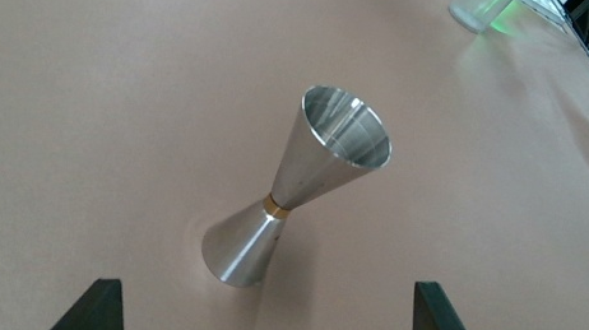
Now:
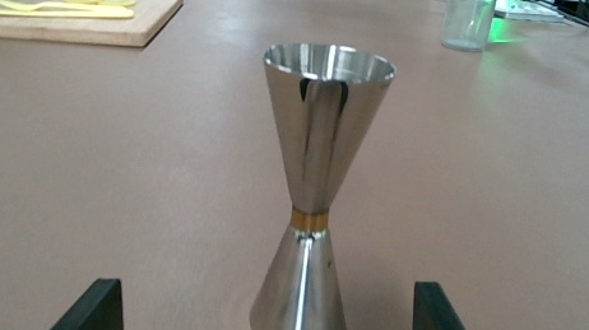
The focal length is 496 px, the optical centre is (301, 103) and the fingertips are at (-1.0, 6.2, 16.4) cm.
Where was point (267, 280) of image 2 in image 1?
[225, 223]
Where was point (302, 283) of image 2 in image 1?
[250, 242]
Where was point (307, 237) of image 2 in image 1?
[269, 218]
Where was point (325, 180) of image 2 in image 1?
[301, 198]
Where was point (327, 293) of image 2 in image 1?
[263, 254]
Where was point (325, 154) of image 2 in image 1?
[310, 188]
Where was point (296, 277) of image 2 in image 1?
[248, 236]
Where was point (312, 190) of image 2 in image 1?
[290, 197]
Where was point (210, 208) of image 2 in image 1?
[197, 123]
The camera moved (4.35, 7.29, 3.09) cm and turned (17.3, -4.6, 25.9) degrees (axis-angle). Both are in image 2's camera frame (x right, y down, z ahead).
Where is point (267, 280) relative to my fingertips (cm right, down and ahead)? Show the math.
In image 1: (225, 223)
Lens distortion: small
With the camera's turn undone = (225, 223) rotated by (-17.3, 4.6, -25.9) degrees = (361, 410)
Parallax in y = 410 − 280 = 130 px
Pixels from centre = 410 − 103 = 307 px
Depth = (focal length × move down − pixels from centre × move ahead) / parallax = (496 × 7.29 − 307 × 3.09) / 130 = (3615.84 − 948.63) / 130 = 2667.21 / 130 = 20.5 cm
Right of the camera = (x − centre x) × depth / focal length = (267 − 301) × 20.5 / 496 = -1.4 cm
Down from the camera = (y − centre y) × depth / focal length = (280 − 103) × 20.5 / 496 = 7.3 cm
Offset = (right, down, depth) − fingertips = (-1.4, 7.3, 20.5) − (-1.0, 6.2, 16.4) = (-0.4, 1.1, 4.1) cm
Between the fingers? no
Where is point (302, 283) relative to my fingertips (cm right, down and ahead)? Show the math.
In image 1: (250, 242)
Lens distortion: small
With the camera's turn undone = (250, 242) rotated by (-17.3, 4.6, -25.9) degrees = (397, 420)
Parallax in y = 420 − 283 = 137 px
Pixels from centre = 420 − 103 = 317 px
Depth = (focal length × move down − pixels from centre × move ahead) / parallax = (496 × 7.29 − 317 × 3.09) / 137 = (3615.84 − 979.53) / 137 = 2636.31 / 137 = 19.2 cm
Right of the camera = (x − centre x) × depth / focal length = (302 − 301) × 19.2 / 496 = 0.0 cm
Down from the camera = (y − centre y) × depth / focal length = (283 − 103) × 19.2 / 496 = 7.0 cm
Offset = (right, down, depth) − fingertips = (0.0, 7.0, 19.2) − (-1.0, 6.2, 16.4) = (1.0, 0.8, 2.8) cm
Between the fingers? no
